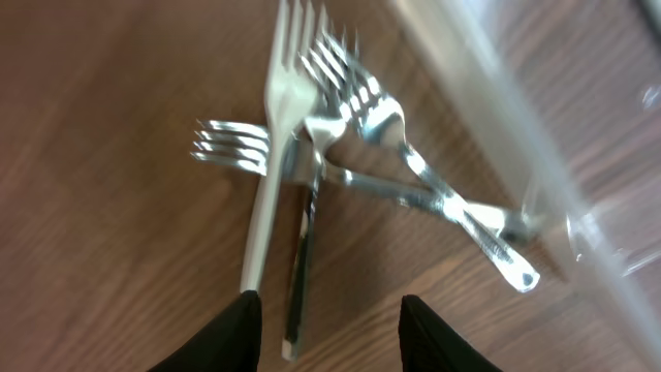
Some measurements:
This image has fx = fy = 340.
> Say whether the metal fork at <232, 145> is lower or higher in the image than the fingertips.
higher
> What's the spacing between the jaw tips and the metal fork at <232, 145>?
0.12 meters
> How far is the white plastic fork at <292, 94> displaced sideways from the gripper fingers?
left 0.02 meters
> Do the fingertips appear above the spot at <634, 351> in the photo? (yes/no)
yes
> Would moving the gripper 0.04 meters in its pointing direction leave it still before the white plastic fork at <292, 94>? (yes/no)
yes
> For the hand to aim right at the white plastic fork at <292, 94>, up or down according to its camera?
up
